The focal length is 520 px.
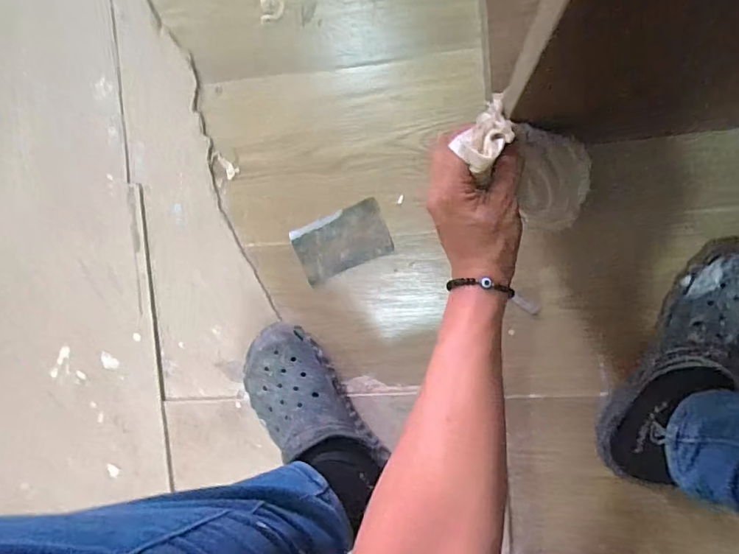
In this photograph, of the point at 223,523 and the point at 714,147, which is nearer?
the point at 223,523

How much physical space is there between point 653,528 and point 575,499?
0.097m

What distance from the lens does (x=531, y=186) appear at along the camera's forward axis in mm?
459

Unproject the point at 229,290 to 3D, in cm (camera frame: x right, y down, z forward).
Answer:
(-17.9, 1.7, 65.8)

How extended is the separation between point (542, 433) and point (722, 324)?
227mm

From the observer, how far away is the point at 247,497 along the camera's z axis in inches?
16.12

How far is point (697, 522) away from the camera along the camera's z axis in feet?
1.986

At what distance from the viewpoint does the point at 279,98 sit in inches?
25.09

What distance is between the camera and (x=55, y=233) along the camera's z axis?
2.581 ft

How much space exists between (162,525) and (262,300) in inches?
14.47

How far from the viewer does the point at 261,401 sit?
0.613 m

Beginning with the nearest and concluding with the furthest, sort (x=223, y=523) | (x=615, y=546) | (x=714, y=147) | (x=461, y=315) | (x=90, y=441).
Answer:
1. (x=223, y=523)
2. (x=461, y=315)
3. (x=714, y=147)
4. (x=615, y=546)
5. (x=90, y=441)

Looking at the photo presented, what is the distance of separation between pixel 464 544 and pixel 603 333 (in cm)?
36.9

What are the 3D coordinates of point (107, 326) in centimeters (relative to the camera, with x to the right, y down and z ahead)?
(-35.4, 6.7, 69.6)

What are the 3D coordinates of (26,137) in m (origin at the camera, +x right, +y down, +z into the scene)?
(-0.506, -0.206, 0.759)

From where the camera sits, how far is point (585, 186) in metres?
0.492

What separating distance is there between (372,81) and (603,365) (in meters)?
0.437

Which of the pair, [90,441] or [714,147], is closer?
[714,147]

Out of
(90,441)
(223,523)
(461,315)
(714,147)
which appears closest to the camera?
(223,523)

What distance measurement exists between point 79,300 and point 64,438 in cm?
19.7

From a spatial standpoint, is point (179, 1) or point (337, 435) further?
point (179, 1)

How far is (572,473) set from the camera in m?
0.621

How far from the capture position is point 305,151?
25.31 inches
